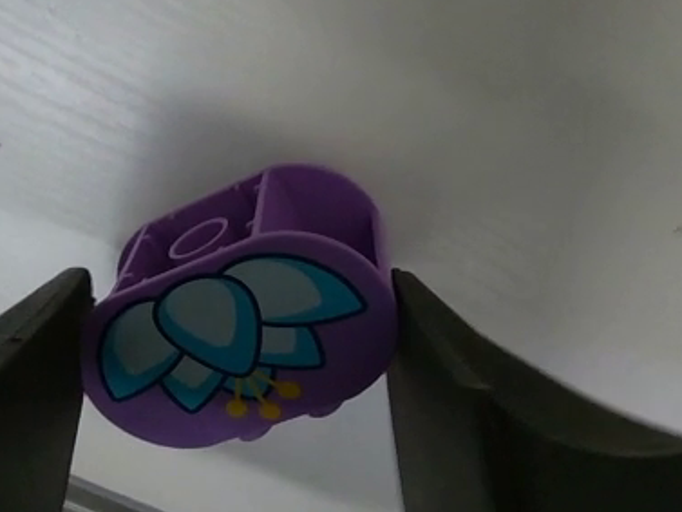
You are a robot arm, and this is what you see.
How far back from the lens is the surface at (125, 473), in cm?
Around 19.2 cm.
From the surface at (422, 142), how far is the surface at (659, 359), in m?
Around 0.077 m.
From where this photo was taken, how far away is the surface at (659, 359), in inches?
Around 6.8 in.
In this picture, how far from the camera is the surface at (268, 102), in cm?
Around 14.1 cm.
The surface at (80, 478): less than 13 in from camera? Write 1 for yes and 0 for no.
1
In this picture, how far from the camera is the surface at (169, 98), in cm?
Around 14.0 cm.
